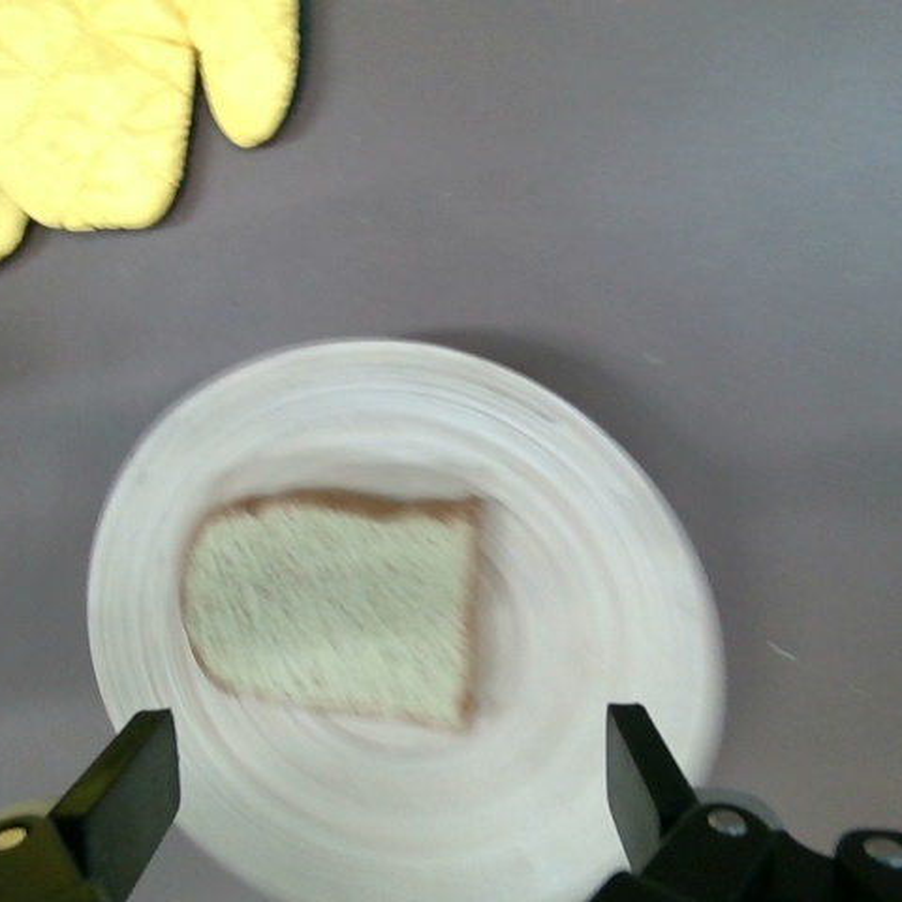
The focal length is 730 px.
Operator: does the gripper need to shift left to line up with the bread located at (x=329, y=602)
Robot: yes
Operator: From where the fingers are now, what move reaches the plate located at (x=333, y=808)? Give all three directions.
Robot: left 4.3 cm, down 14.8 cm and forward 19.6 cm
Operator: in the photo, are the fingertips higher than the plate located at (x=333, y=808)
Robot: yes
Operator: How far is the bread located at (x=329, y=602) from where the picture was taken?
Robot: 35.0 cm
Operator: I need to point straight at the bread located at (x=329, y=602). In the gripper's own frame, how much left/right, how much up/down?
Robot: left 4.1 cm and down 3.3 cm
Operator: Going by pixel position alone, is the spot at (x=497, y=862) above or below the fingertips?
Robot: below
